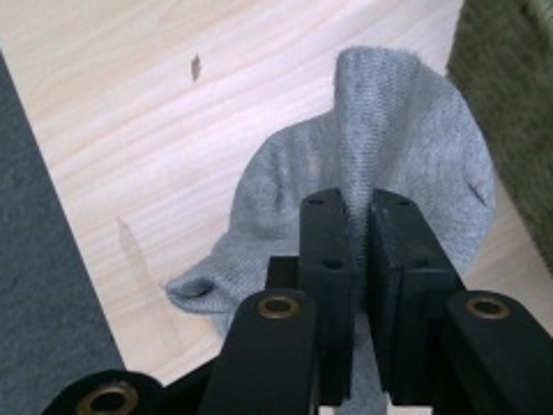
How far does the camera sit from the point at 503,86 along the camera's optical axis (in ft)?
0.704

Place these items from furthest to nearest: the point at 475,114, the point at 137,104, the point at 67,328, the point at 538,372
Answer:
the point at 67,328, the point at 137,104, the point at 475,114, the point at 538,372

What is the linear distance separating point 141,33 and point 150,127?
6.2 cm

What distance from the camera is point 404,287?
0.081 metres

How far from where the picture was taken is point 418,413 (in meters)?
0.261

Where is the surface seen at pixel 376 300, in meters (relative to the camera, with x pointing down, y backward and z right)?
(0.018, -0.094, 0.019)

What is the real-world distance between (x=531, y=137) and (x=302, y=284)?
170mm

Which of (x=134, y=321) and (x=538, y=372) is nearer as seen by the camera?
(x=538, y=372)

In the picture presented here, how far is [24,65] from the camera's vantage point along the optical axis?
344 mm

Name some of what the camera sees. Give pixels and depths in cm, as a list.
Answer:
- soft grey cotton sock (385,139): 12.2 cm

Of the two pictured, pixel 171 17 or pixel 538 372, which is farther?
pixel 171 17

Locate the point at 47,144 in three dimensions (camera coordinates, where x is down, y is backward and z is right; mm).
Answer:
(-40, -332, -144)

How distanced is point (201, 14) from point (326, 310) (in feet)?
0.917

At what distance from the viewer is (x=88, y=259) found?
1.029 feet

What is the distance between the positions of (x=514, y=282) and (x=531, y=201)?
4.8cm

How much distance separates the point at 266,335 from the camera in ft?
0.229

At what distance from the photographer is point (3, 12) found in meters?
0.354

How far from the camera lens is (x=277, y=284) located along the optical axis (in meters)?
0.096
